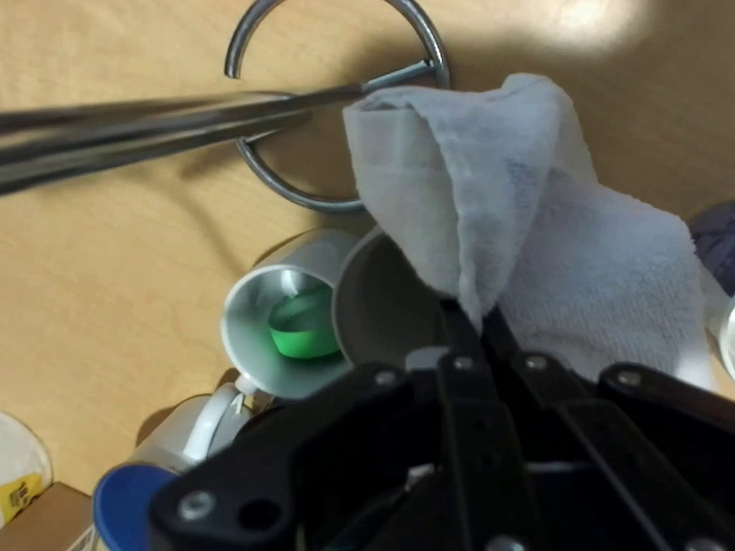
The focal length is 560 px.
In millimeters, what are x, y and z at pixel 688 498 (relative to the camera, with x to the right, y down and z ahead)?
(44, 31, 78)

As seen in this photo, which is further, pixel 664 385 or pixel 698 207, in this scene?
pixel 698 207

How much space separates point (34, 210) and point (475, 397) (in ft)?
1.284

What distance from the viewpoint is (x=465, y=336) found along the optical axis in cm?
14.3

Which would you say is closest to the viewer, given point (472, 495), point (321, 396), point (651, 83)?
point (472, 495)

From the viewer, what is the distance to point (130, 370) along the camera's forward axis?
42.4 cm

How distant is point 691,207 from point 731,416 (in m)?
0.238

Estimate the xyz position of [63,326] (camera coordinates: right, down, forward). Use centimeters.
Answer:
(-23.0, 3.9, 42.4)

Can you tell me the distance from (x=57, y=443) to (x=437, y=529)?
0.479 metres

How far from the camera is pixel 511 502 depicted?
0.077m

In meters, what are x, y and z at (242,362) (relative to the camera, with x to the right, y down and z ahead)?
(-0.067, 0.047, 0.301)

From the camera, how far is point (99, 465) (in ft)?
1.521

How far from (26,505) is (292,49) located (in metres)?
0.410

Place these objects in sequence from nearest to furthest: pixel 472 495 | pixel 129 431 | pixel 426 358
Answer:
pixel 472 495 → pixel 426 358 → pixel 129 431

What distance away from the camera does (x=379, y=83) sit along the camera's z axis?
314 mm

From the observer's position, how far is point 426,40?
30.4cm

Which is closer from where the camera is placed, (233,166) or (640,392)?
(640,392)

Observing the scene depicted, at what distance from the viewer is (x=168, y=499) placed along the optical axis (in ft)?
0.279

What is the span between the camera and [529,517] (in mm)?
74

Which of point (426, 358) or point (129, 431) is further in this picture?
point (129, 431)

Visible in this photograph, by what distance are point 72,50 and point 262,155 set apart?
0.138m

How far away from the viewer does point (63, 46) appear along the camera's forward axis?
353mm

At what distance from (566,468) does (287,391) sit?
22.1 cm
